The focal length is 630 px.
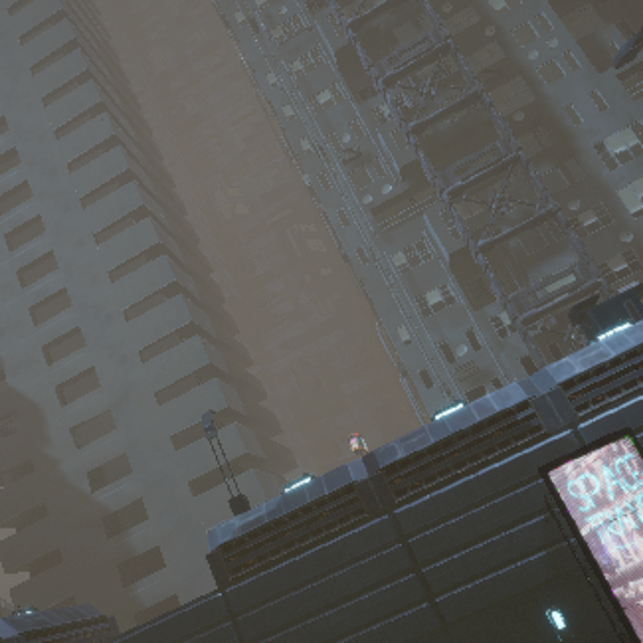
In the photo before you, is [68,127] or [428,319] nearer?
[428,319]

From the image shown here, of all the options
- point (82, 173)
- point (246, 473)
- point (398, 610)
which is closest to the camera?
point (398, 610)

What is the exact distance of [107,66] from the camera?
55.7m

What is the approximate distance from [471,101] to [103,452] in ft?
94.7

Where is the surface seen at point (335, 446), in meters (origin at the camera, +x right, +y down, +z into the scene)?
(1.40, 13.72, 66.58)

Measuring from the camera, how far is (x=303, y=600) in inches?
727

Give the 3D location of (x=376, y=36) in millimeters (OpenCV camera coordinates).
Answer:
(3236, -16603, 41460)

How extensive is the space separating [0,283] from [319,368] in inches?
1389

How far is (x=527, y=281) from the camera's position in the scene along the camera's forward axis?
113 ft

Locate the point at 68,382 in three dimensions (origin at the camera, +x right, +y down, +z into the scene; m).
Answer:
(-16.19, 4.14, 39.81)

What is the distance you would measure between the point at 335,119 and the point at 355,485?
27.5 metres

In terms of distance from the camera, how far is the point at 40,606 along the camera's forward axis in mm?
34918

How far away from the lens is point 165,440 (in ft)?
120

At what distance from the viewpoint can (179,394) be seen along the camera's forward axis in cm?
3795

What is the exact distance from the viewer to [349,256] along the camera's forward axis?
1624 inches

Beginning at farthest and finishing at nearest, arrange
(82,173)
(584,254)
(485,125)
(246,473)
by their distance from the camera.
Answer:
(82,173) → (485,125) → (246,473) → (584,254)

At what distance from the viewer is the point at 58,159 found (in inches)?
1781

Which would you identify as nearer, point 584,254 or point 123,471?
point 584,254

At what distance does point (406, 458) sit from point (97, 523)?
24.2m

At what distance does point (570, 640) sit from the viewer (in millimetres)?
16745

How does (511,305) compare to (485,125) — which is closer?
(511,305)

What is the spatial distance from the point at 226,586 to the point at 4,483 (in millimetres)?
25695

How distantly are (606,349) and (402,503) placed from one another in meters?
7.83
